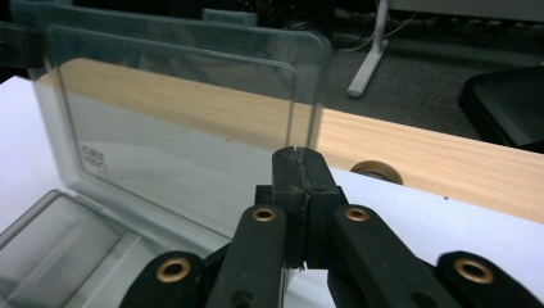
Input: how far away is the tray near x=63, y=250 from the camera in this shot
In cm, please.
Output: 18.7
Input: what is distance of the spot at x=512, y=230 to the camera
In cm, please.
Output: 19.3
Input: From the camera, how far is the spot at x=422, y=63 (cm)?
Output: 139.3
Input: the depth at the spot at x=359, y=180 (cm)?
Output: 23.5
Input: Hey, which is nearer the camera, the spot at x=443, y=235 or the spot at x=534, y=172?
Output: spot at x=443, y=235
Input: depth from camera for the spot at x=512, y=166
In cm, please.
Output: 25.5
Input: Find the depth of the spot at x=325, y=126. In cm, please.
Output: 31.6
